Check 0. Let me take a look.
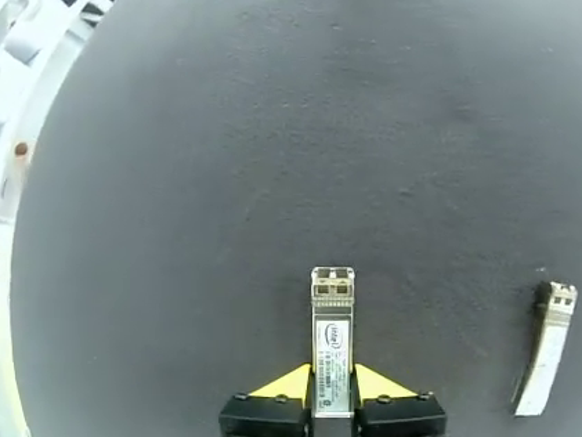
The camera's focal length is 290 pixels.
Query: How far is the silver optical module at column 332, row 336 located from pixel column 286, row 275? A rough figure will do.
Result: My estimate is 1 inch.
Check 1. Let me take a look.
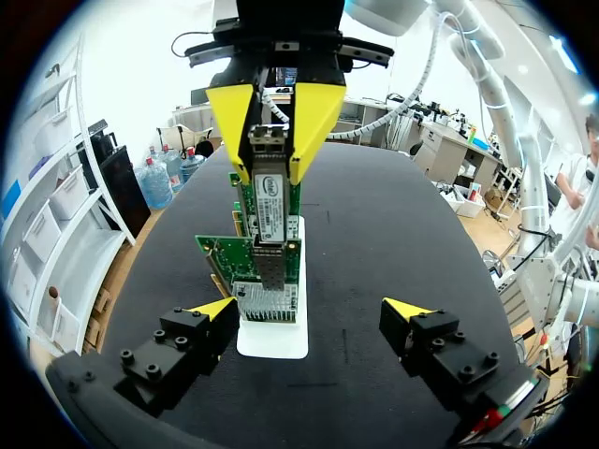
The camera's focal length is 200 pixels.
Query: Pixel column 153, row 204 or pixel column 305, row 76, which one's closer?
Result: Looks like pixel column 305, row 76.
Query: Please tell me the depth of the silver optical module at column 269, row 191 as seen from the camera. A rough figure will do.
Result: Maybe 3 inches.
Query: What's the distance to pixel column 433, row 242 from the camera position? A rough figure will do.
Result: Around 13 inches.
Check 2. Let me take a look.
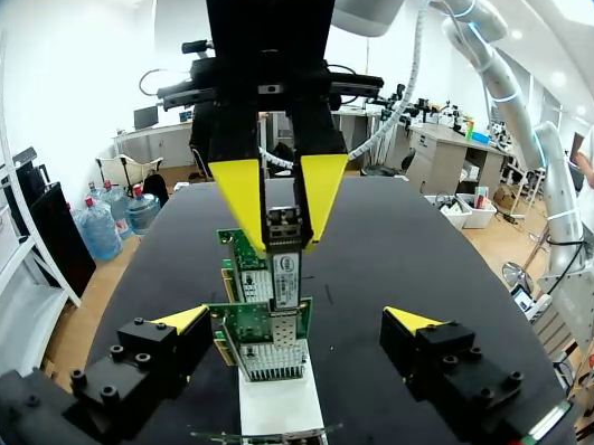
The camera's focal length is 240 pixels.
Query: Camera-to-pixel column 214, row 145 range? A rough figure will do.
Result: I'd estimate 5 inches.
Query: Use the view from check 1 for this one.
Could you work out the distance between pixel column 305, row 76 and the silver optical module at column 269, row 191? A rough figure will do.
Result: Roughly 3 inches.
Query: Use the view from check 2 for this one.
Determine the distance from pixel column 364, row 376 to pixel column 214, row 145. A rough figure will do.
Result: Looks like 10 inches.
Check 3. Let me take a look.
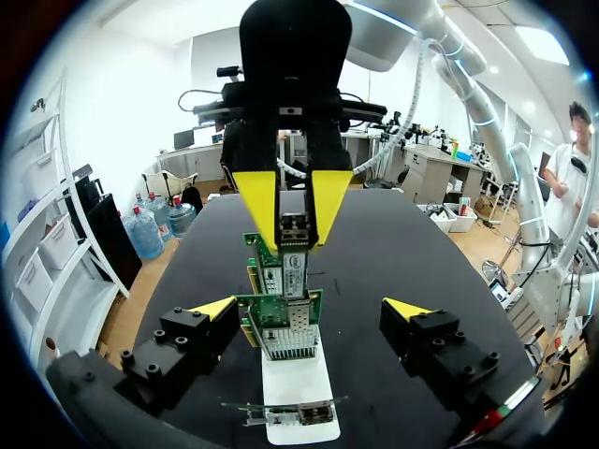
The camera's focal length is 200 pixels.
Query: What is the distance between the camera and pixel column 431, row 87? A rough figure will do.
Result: It's 85 inches away.
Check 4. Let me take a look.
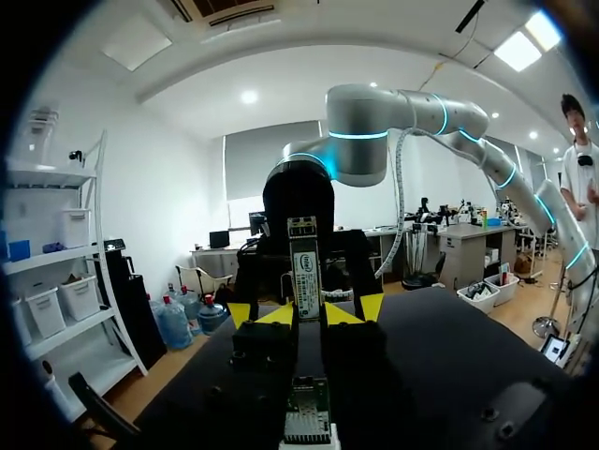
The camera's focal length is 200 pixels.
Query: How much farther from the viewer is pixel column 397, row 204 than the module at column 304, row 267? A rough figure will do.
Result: It's 101 inches deeper.
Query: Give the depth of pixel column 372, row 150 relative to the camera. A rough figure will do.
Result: 11 inches or so.
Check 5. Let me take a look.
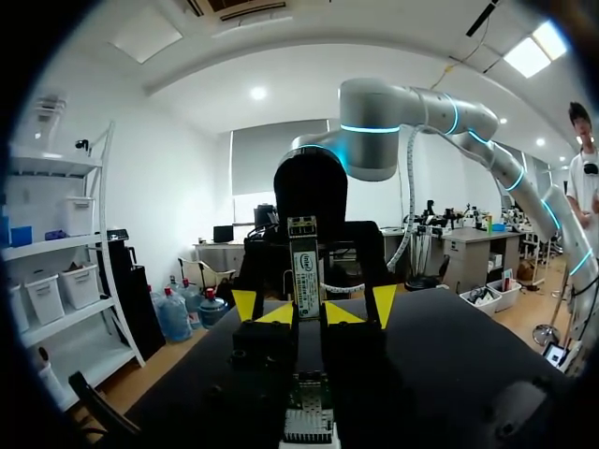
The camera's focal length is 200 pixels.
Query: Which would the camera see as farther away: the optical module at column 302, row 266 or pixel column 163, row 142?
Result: My answer is pixel column 163, row 142.
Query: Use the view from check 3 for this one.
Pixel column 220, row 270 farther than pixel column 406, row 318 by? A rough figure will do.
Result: Looks like 11 inches.
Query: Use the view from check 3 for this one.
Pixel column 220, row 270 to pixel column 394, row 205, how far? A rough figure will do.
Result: About 20 inches.
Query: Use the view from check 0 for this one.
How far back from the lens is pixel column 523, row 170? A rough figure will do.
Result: 4 inches or so.
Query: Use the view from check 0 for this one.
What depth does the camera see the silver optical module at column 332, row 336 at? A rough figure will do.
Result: 4 inches, roughly.
